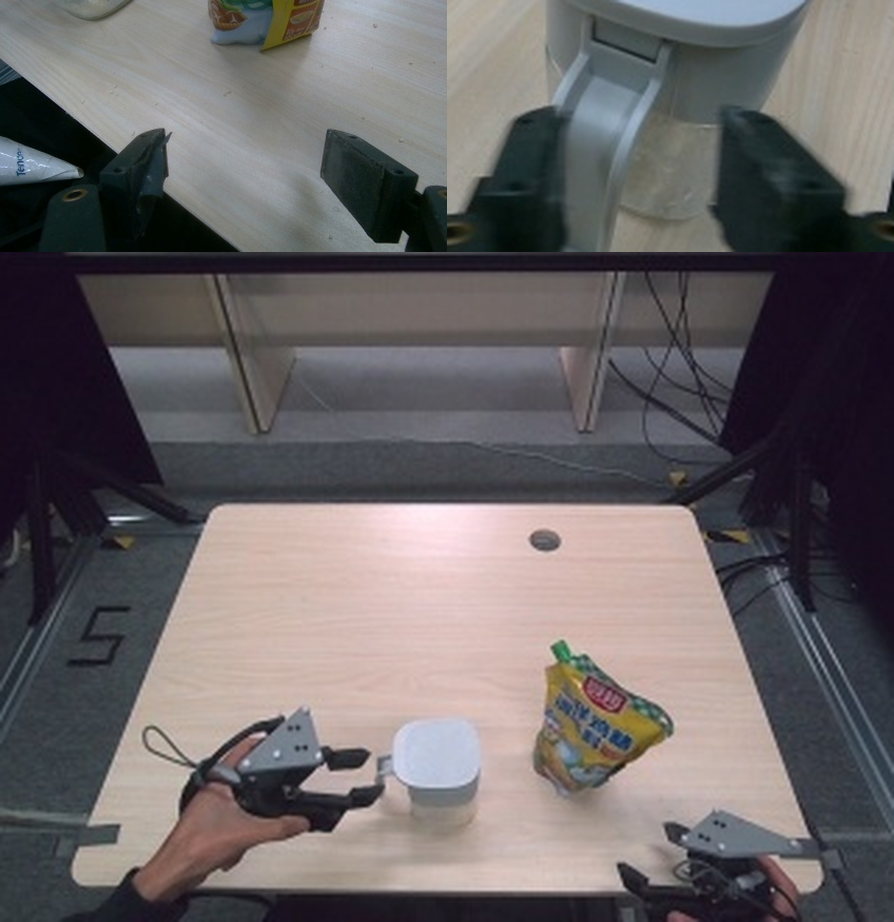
**Using depth, how far is the spot at pixel (848, 125) from the spot at pixel (855, 26) (meters)?**
approx. 0.072 m

**The spot at pixel (848, 125) is how far from the camera (meters)?**
approx. 0.251 m

**how far away is the spot at pixel (855, 26) from the camera in this shot
Report lengths in meters.**
approx. 0.295 m

